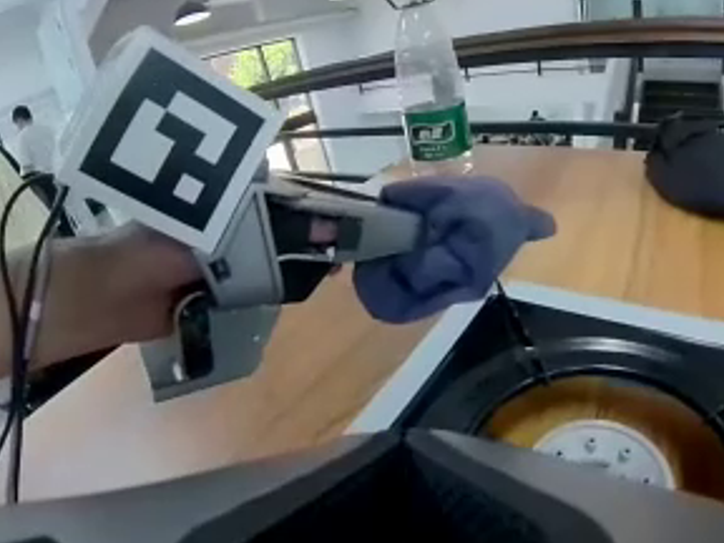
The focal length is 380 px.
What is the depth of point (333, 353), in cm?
36.2
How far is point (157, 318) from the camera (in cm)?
16.1
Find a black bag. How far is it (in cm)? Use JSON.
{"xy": [705, 174], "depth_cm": 41.3}
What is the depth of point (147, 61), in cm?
11.1
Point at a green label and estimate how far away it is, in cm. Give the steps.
Pixel: (438, 134)
Endpoints: (407, 139), (469, 127)
Span in pixels = √((469 - 407)² + (139 - 127)²) = 63 px
Physical span ≈ 8.6 cm
Depth = focal length · physical span / span in pixels = 380 · 8.6 / 63 = 51.9 cm
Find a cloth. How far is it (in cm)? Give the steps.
Pixel: (476, 224)
Endpoints: (428, 176), (468, 298)
Span in pixels = √((468 - 428)² + (298 - 176)²) = 128 px
Physical span ≈ 8.8 cm
Depth = focal length · physical span / span in pixels = 380 · 8.8 / 128 = 26.1 cm
